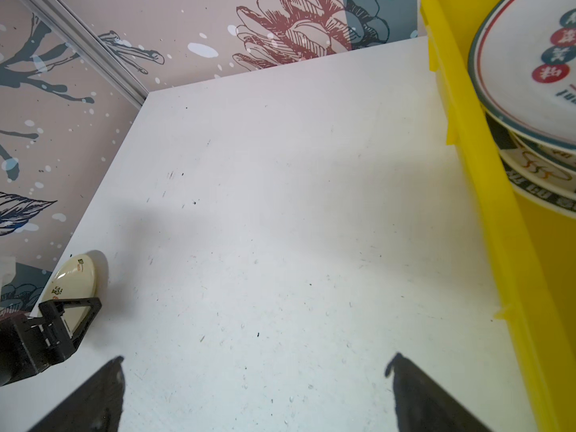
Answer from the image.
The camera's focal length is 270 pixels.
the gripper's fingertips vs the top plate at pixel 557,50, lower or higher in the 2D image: lower
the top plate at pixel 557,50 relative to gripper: 0.214 m to the right; 0.102 m up; 0.156 m forward
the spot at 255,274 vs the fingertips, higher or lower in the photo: higher
